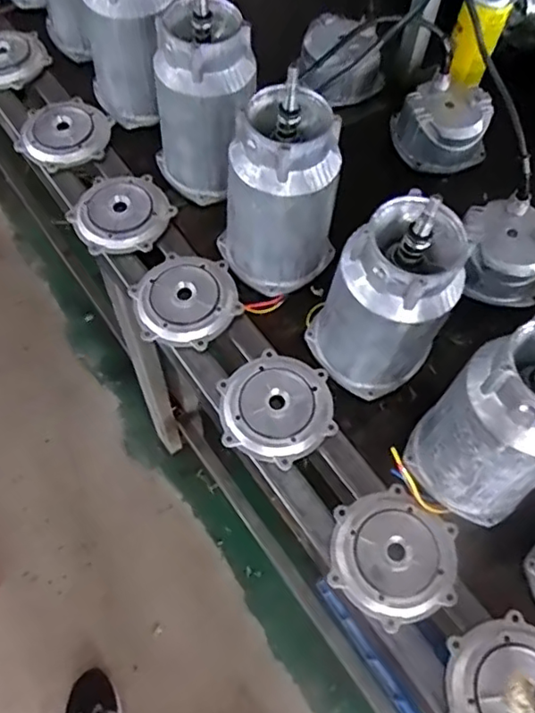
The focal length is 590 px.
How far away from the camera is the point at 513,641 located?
0.551m

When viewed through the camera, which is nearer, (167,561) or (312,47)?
(312,47)

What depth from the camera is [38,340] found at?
1.723 metres

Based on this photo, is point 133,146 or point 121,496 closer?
point 133,146

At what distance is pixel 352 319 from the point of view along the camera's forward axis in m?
0.597

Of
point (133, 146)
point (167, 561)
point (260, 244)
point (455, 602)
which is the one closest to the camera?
point (455, 602)

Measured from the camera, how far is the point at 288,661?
50.29 inches

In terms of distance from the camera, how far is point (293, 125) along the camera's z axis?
1.972ft

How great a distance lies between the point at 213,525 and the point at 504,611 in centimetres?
91.3

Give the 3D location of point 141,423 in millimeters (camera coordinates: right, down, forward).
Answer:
(-326, 172, 1515)

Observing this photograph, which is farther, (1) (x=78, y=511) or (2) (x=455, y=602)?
(1) (x=78, y=511)

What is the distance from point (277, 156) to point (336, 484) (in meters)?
0.349

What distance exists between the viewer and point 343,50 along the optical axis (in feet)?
2.758

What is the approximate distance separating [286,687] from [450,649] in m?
0.838

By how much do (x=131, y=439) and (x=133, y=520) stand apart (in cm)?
20.8

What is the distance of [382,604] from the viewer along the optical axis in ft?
1.862

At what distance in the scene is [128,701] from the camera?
1221mm

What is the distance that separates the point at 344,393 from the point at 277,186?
0.808ft

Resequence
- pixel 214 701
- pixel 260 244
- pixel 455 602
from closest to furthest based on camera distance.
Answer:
1. pixel 455 602
2. pixel 260 244
3. pixel 214 701

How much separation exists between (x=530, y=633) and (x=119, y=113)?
0.836 metres

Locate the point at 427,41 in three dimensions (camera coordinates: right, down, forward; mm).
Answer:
(238, -468, 880)

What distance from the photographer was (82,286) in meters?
1.610

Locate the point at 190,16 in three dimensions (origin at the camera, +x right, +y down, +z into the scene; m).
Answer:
(-0.087, -0.384, 0.670)
